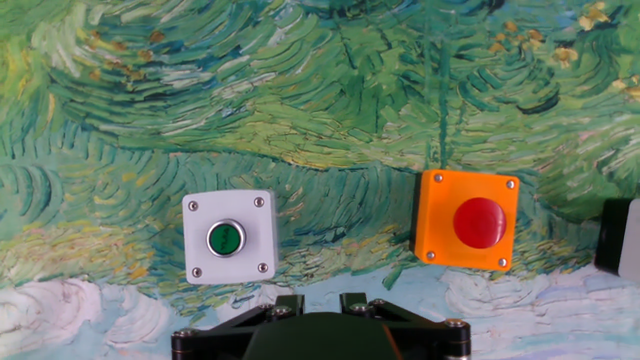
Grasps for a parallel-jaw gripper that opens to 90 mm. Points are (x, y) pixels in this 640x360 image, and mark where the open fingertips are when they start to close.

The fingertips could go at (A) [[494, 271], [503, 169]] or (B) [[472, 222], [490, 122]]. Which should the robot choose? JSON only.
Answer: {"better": "A", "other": "blocked"}

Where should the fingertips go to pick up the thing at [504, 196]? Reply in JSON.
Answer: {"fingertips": [[462, 269], [465, 166]]}

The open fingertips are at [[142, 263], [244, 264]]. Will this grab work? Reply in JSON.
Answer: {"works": false, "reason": "finger_hits_object"}

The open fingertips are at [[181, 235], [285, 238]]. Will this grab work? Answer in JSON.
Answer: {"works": true}

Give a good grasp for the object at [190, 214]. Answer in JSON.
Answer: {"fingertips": [[179, 236], [287, 231]]}

